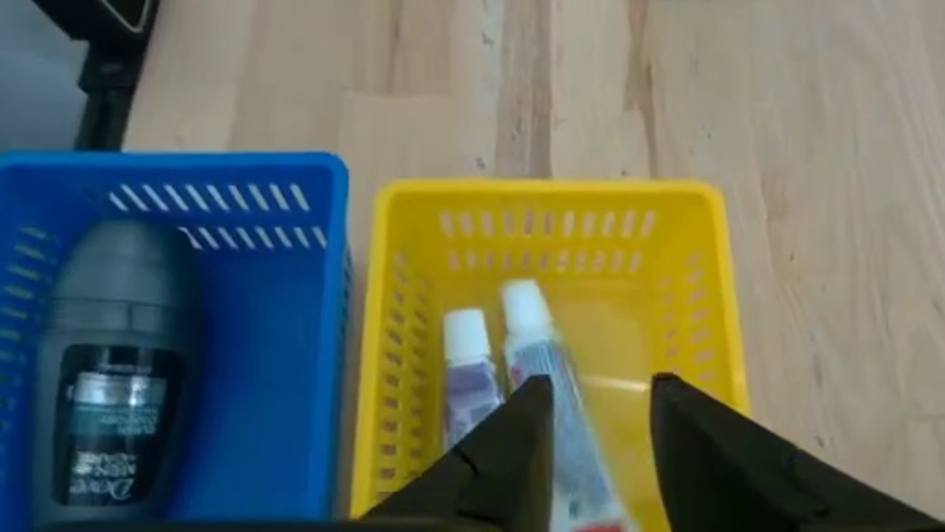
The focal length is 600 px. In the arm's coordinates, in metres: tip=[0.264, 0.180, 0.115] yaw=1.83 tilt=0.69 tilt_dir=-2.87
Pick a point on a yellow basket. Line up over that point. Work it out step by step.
Yellow basket: at (622, 248)
Where the gripper would land: (575, 450)
Gap right in the image ≈ 0.018 m
Gap up in the image ≈ 0.072 m
Image right, in the arm's axes = (cos(yaw), sin(yaw)) = (cos(1.83), sin(1.83)) = (-0.256, 0.967)
Image up, in the arm's axes = (-sin(yaw), cos(yaw)) = (-0.967, -0.256)
Move = gap right × image right + gap up × image up = 0.018 × (-0.256, 0.967) + 0.072 × (-0.967, -0.256) = (-0.074, -0.001) m
Target = tip + move = (0.264, 0.180) + (-0.074, -0.001) = (0.190, 0.179) m
Length of the move = √((-0.074)² + (-0.001)²) = 0.074 m
Lined up before moving (within 0.02 m)? 0.074 ≥ 0.02, so no
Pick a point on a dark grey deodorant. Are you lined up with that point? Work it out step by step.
Dark grey deodorant: at (122, 345)
Where the gripper would land: (575, 450)
Gap right in the image ≈ -0.142 m
Gap up in the image ≈ 0.028 m
Image right, in the arm's axes = (cos(yaw), sin(yaw)) = (cos(1.83), sin(1.83)) = (-0.256, 0.967)
Image up, in the arm's axes = (-sin(yaw), cos(yaw)) = (-0.967, -0.256)
Move = gap right × image right + gap up × image up = -0.142 × (-0.256, 0.967) + 0.028 × (-0.967, -0.256) = (0.009, -0.144) m
Target = tip + move = (0.264, 0.180) + (0.009, -0.144) = (0.273, 0.036) m
Length of the move = √(0.009² + (-0.144)²) = 0.144 m
Lined up (within 0.02 m)? 0.144 ≥ 0.02, so no
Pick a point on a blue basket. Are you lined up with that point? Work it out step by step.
Blue basket: at (255, 204)
Where the gripper would land: (575, 450)
Gap right in the image ≈ -0.110 m
Gap up in the image ≈ 0.080 m
Image right, in the arm's axes = (cos(yaw), sin(yaw)) = (cos(1.83), sin(1.83)) = (-0.256, 0.967)
Image up, in the arm's axes = (-sin(yaw), cos(yaw)) = (-0.967, -0.256)
Move = gap right × image right + gap up × image up = -0.110 × (-0.256, 0.967) + 0.080 × (-0.967, -0.256) = (-0.049, -0.127) m
Target = tip + move = (0.264, 0.180) + (-0.049, -0.127) = (0.215, 0.053) m
Length of the move = √((-0.049)² + (-0.127)²) = 0.136 m
Lined up (within 0.02 m)? 0.136 ≥ 0.02, so no
